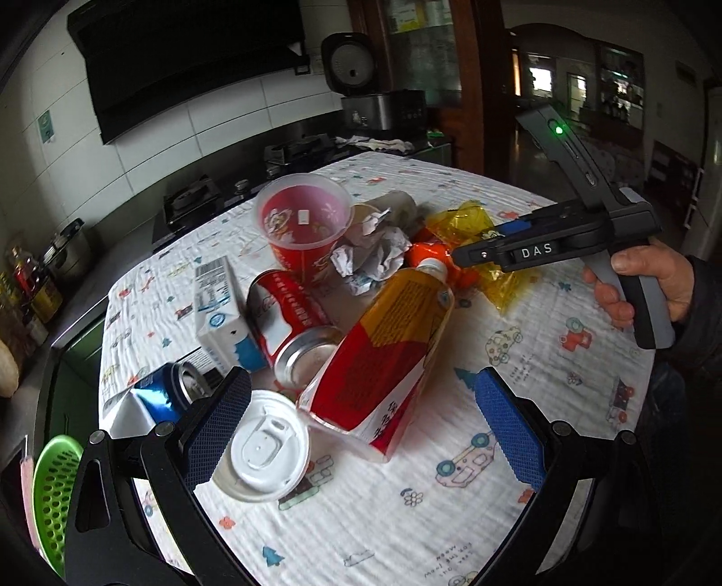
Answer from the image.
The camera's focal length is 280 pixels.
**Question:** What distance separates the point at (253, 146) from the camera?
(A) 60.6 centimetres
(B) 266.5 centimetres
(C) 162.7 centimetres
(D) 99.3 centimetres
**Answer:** D

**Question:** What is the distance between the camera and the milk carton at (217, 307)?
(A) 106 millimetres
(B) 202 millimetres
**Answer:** B

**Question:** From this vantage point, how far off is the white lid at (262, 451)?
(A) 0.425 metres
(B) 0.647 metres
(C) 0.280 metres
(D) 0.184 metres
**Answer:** D

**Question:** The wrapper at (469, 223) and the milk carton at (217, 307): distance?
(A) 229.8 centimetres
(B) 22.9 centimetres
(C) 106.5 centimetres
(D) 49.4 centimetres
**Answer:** B

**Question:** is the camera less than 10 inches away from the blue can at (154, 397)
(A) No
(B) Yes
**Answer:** B

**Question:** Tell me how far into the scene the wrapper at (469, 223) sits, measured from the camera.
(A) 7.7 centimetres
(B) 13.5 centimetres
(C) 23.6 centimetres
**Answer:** C

